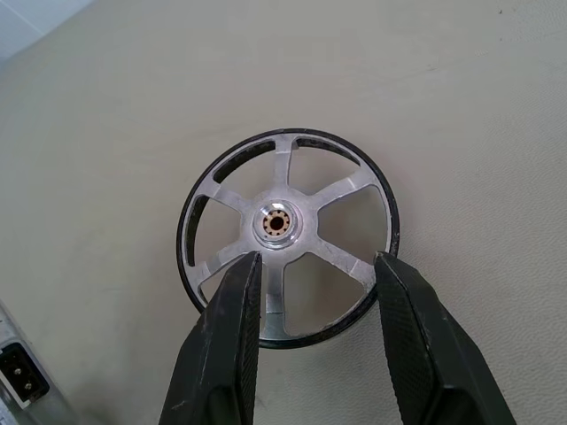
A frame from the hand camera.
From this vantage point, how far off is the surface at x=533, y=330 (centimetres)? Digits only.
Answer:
10.4
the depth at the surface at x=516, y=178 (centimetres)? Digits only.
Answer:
12.4
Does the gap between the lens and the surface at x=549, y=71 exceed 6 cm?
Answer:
Yes.
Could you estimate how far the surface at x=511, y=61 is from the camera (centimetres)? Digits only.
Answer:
14.5
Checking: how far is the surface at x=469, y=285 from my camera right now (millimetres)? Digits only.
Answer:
116
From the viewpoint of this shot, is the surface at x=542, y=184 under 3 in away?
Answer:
No.
